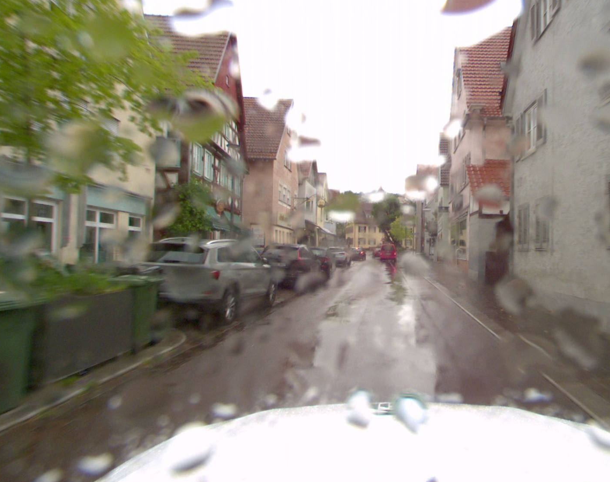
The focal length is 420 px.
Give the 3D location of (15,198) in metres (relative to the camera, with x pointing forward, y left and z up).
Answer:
(10.29, 5.98, 0.90)

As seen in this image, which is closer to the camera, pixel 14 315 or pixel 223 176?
pixel 14 315

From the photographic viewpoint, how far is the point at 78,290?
5425mm

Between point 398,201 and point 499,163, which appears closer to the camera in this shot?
point 499,163

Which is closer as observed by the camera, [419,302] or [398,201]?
[419,302]

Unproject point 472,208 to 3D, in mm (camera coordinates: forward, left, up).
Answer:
(17835, -7573, 1455)

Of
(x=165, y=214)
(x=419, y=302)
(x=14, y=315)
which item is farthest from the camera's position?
(x=165, y=214)

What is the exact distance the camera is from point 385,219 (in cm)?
6915

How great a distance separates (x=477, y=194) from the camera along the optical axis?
1618 centimetres

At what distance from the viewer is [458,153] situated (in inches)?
958

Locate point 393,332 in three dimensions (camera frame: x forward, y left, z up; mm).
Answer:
(7222, -1594, -1587)

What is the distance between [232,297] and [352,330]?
2312 mm

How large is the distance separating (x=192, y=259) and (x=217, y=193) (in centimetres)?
1418

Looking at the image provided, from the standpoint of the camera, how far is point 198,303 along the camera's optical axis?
803 cm

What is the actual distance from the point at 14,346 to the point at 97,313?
1.20m

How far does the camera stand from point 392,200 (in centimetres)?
6984

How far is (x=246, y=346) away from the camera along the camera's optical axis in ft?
22.8

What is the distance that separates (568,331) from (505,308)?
166cm

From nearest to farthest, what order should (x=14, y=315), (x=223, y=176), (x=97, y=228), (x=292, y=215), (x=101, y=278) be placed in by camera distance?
(x=14, y=315)
(x=101, y=278)
(x=97, y=228)
(x=223, y=176)
(x=292, y=215)

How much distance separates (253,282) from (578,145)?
7466 millimetres

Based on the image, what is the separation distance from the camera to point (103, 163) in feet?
18.6

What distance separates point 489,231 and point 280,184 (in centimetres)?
1904

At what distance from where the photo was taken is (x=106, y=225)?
13.9 m
